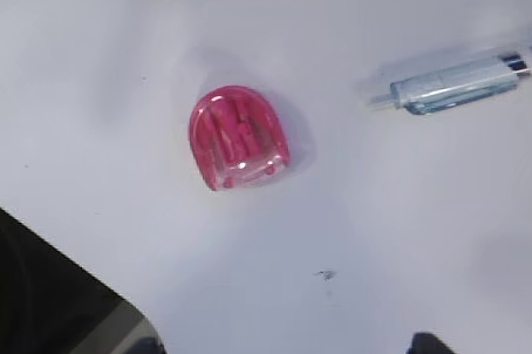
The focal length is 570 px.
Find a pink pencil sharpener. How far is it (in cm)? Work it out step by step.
Pixel: (239, 147)
Edges: (219, 89), (253, 184)
Span in the image = √((253 - 219)² + (184 - 89)²) = 101 px
Physical span ≈ 4.0 cm
Distance from the camera = focal length × physical span / span in the image = 570 × 4.0 / 101 = 22.6 cm
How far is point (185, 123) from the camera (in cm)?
24.4
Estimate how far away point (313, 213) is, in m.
0.254
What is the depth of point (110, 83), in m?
0.240
